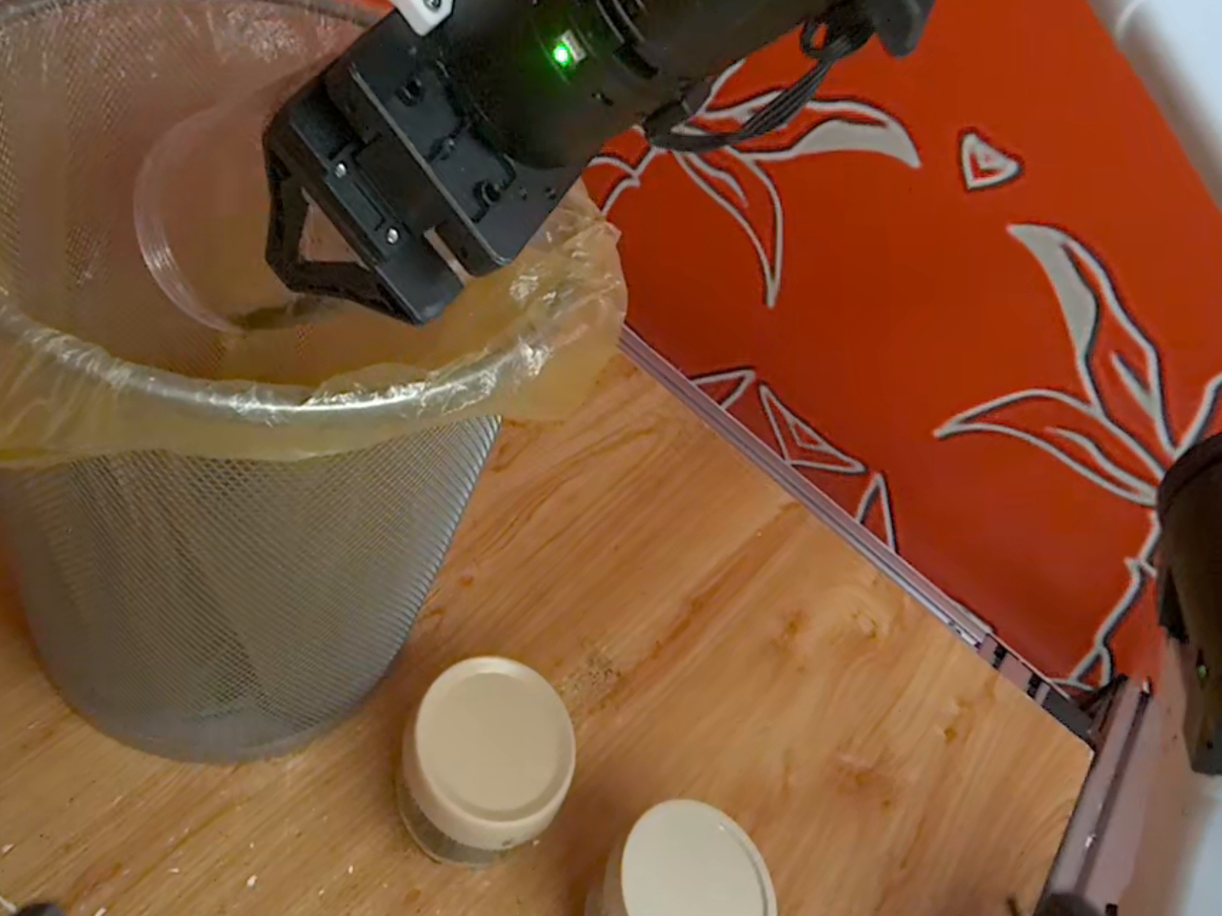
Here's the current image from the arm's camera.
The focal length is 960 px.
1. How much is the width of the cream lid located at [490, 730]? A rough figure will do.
3 inches
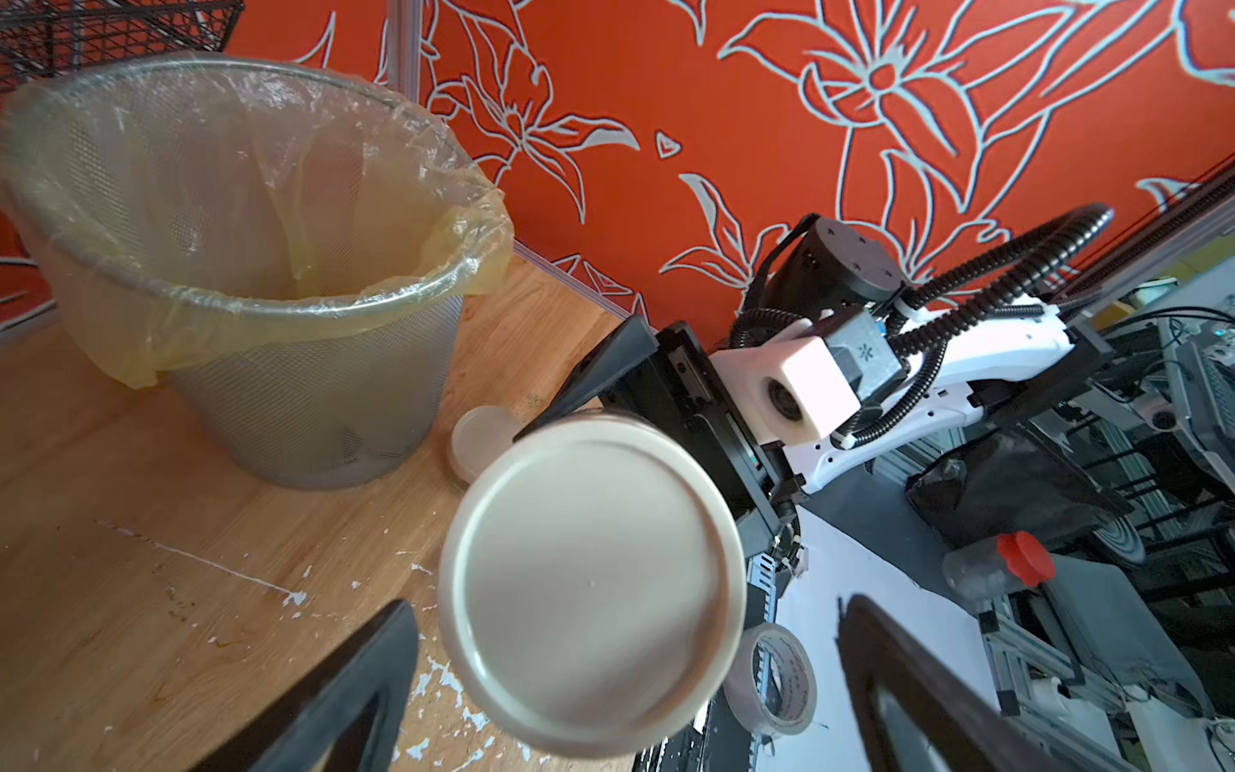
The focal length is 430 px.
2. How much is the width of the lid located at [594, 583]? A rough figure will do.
3 inches
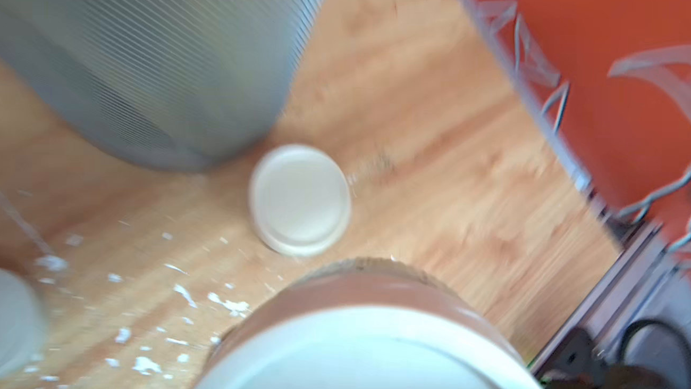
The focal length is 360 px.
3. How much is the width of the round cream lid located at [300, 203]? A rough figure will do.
3 inches
